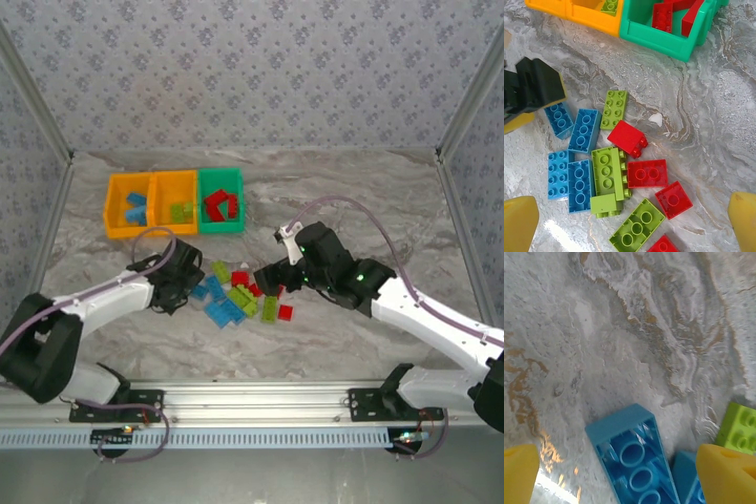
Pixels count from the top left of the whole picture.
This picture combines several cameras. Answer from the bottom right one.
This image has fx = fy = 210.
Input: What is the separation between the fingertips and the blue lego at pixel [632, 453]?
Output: Roughly 1.1 cm
